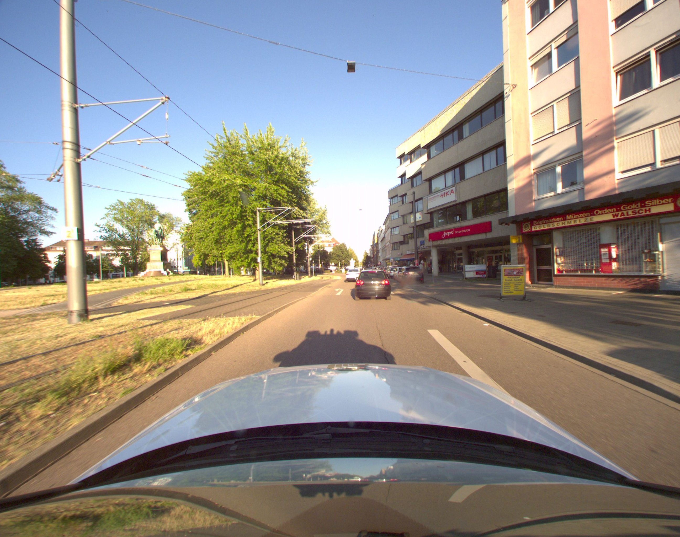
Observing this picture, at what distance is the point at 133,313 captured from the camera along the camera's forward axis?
10.0 meters

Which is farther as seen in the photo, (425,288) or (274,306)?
(425,288)

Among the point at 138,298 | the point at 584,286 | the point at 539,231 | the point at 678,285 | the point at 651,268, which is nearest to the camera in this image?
the point at 678,285

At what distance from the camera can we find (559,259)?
41.4ft

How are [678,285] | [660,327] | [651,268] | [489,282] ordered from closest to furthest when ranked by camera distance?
[660,327]
[678,285]
[651,268]
[489,282]

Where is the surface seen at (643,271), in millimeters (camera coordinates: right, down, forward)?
(11931, 177, 10169)

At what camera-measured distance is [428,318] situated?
7.51m

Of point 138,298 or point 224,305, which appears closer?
point 224,305

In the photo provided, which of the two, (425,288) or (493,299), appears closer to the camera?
(493,299)

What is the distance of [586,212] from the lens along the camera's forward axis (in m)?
11.3

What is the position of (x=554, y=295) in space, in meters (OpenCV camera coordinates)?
(8.89, 1.18, 10.80)

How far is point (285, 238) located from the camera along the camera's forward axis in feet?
103

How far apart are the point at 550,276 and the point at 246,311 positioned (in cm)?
1526

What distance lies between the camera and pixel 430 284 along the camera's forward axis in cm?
2031

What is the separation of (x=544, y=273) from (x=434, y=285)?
6701mm

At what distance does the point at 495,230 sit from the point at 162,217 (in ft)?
283

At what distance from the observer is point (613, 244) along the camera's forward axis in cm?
1085

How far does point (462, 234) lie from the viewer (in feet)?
82.1

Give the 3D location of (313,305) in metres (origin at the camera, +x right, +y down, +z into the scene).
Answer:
(-1.35, 1.63, 10.85)

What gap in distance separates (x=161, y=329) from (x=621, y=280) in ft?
55.1

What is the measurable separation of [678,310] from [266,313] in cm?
1183

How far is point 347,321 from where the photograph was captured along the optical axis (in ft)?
24.8

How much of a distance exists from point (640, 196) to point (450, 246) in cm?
2313
